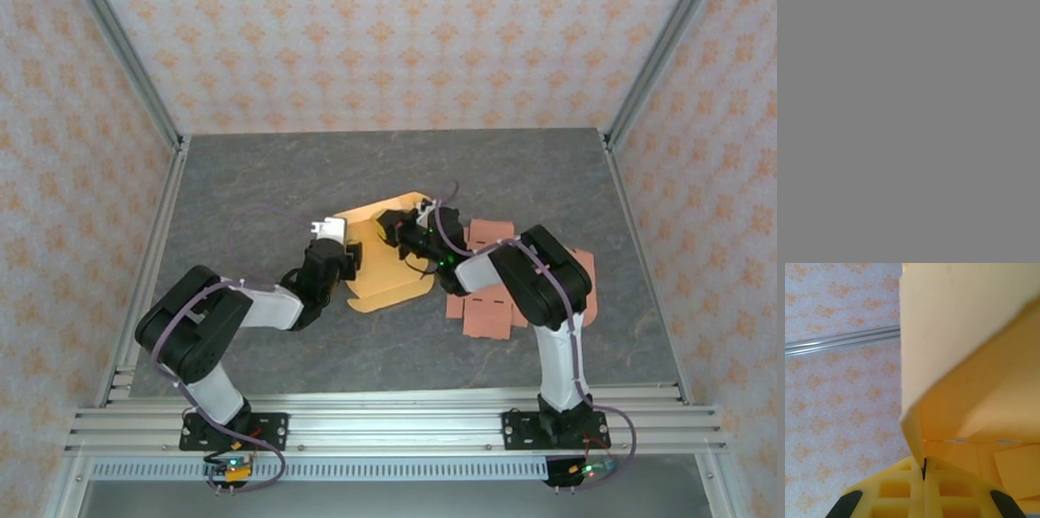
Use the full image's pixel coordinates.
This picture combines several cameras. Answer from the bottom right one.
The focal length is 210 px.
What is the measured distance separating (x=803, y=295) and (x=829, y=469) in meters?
0.477

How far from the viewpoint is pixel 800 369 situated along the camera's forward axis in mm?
699

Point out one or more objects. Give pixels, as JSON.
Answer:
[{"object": "box", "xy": [992, 369]}]

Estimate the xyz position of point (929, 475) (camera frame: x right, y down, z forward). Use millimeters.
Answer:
(6, 30, 73)

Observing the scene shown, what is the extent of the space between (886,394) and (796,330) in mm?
324

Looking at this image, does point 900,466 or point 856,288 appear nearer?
point 900,466

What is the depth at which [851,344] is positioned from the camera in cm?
70.0

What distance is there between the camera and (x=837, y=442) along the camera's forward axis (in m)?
0.652

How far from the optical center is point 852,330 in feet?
2.221

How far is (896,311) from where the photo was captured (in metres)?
0.613

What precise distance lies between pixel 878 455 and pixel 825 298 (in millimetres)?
452

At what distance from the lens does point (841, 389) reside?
68.4 centimetres

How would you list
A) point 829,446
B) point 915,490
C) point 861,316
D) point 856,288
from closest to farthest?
1. point 915,490
2. point 856,288
3. point 861,316
4. point 829,446

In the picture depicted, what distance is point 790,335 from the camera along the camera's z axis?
2.118 feet

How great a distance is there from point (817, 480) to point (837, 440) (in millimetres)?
125

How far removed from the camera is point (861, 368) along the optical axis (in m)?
0.697

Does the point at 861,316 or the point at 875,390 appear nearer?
the point at 861,316

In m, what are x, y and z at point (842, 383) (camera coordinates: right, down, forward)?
(-0.226, -0.023, 0.688)
